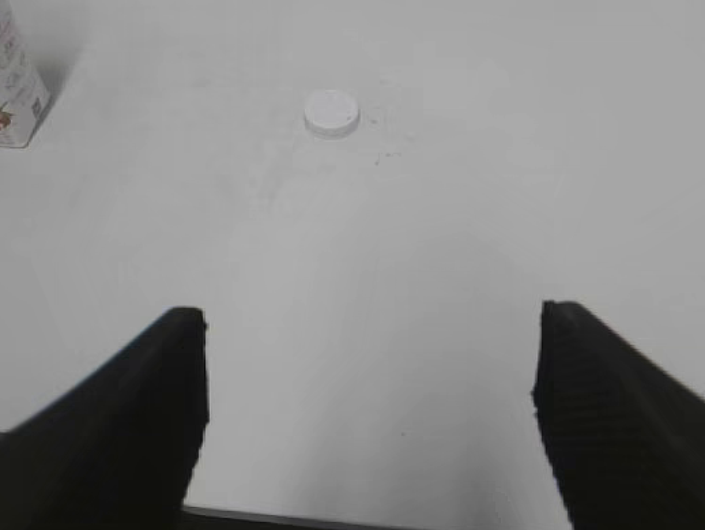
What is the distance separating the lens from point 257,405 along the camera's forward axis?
346 millimetres

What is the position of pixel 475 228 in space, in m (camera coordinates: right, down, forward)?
(0.075, -0.022, 0.403)

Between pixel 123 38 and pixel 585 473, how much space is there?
483mm

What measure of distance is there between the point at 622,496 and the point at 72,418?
70 mm

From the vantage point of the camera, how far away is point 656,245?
39.7cm

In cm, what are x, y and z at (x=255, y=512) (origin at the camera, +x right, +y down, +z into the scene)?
(-4.4, 11.3, 31.9)

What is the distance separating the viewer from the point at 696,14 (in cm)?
51.5

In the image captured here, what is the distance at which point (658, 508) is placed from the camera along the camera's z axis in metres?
0.078

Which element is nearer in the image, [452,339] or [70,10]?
[452,339]

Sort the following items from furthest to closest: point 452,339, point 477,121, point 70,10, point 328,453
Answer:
point 70,10
point 477,121
point 452,339
point 328,453

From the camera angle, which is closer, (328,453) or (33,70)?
(328,453)

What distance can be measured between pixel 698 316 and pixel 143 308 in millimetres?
308

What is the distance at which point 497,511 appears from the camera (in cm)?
31.9

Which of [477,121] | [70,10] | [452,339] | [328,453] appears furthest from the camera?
[70,10]

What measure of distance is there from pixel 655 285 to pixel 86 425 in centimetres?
36.3

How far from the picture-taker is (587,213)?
0.410 m

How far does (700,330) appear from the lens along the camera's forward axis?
1.205 feet

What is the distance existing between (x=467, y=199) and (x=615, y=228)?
9.2 cm

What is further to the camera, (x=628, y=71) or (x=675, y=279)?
(x=628, y=71)

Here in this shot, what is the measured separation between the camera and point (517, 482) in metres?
0.325

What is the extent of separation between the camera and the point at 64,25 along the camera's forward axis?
501 millimetres

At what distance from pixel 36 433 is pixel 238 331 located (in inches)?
11.26

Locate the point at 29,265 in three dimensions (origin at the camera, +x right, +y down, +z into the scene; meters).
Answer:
(-0.182, -0.001, 0.390)
